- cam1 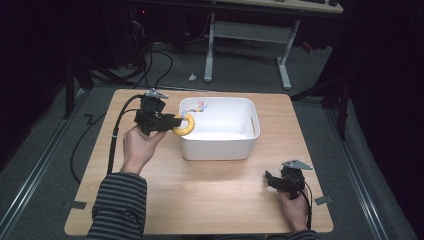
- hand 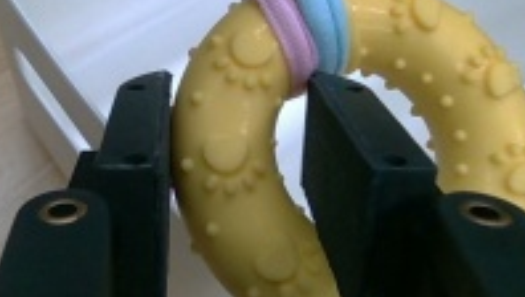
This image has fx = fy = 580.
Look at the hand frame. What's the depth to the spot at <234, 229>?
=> 0.085 m
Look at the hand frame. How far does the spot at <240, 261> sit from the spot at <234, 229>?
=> 0.005 m
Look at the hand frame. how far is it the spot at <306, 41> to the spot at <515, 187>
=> 0.040 m
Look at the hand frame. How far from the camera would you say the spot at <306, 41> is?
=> 0.091 m
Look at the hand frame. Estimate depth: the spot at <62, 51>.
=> 0.314 m
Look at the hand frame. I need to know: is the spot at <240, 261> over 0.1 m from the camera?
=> No
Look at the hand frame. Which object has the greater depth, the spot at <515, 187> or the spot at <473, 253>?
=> The spot at <515, 187>
